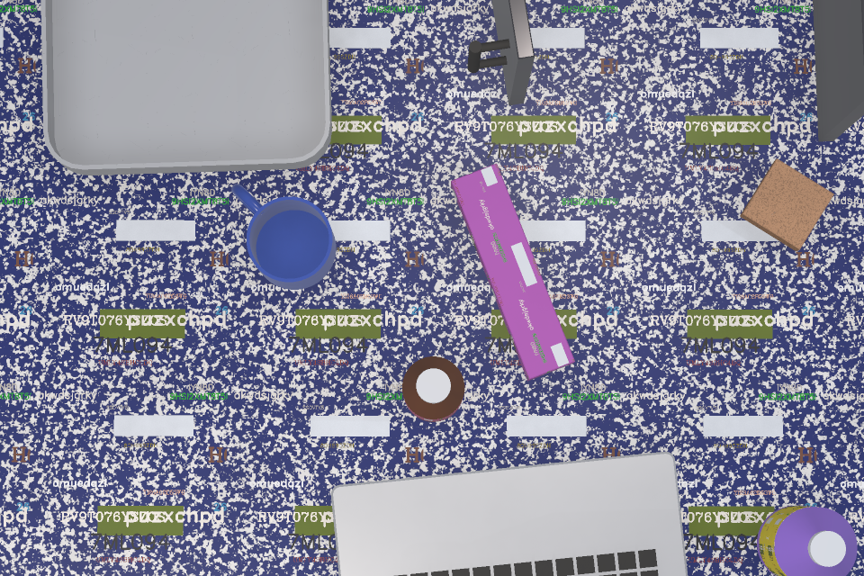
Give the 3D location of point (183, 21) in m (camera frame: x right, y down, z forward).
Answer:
(-0.232, -0.249, 2.245)

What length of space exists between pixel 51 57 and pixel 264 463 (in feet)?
1.399

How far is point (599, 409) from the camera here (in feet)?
7.278

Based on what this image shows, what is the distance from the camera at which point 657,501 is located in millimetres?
2199

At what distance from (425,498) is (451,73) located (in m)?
0.396

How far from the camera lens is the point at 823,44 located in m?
2.191

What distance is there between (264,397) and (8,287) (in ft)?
0.848

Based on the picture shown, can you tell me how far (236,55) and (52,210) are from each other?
0.733 feet

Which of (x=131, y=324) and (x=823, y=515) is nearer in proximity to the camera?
(x=823, y=515)

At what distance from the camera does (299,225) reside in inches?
87.73

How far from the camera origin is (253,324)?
7.299 feet

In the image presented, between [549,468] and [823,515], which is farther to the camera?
[549,468]

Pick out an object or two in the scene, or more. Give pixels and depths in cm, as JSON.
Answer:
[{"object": "mug", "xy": [288, 240], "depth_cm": 222.7}, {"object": "box", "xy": [512, 272], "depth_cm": 219.0}]

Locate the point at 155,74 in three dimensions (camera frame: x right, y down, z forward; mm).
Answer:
(-258, -199, 2241)

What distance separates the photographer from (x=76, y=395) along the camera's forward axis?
2.219 m

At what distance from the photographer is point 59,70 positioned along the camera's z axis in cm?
224.1

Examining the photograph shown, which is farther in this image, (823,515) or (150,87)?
(150,87)

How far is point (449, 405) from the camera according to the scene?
211.1 centimetres
